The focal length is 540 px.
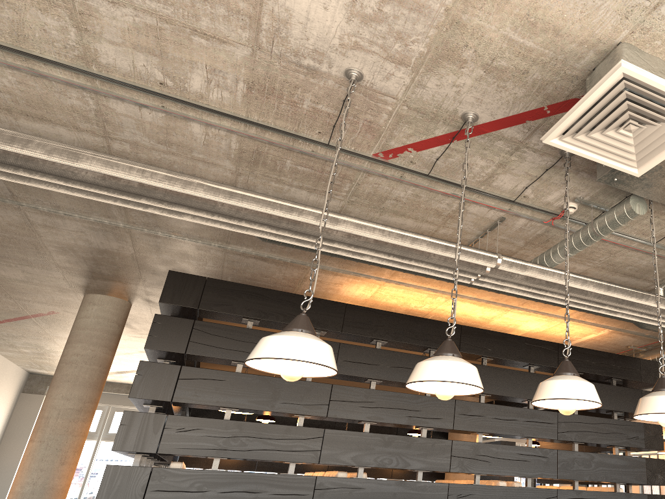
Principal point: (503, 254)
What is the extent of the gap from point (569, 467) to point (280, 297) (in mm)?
3416

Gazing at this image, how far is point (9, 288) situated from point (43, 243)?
82.3 inches

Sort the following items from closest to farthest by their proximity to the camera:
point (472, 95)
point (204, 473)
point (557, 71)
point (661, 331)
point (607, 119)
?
point (607, 119), point (557, 71), point (472, 95), point (661, 331), point (204, 473)

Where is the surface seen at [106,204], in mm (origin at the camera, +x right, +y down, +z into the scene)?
(-3165, -403, 4305)

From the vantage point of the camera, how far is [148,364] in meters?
4.30

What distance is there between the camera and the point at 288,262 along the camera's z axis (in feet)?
17.3

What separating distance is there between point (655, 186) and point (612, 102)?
1033mm

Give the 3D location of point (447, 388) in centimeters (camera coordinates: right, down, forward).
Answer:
(-25, 60, 242)

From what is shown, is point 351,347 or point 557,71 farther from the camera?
point 351,347

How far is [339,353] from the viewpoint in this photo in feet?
16.5

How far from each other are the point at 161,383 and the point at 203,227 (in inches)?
51.6

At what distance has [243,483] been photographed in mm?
4327

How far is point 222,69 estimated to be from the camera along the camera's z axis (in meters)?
2.83

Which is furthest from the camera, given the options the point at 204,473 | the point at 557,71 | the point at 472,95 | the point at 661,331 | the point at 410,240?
the point at 204,473

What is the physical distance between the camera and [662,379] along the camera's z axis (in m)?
3.07

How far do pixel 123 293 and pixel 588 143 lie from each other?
6.25 meters

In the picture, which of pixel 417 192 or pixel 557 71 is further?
pixel 417 192

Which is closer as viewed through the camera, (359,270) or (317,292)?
(359,270)

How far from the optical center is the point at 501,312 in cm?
644

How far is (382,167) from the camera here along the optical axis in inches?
143

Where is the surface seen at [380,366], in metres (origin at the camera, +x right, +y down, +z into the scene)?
(-1.18, 1.07, 5.16)

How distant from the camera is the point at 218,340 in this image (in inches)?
181

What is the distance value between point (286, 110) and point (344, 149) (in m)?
0.42
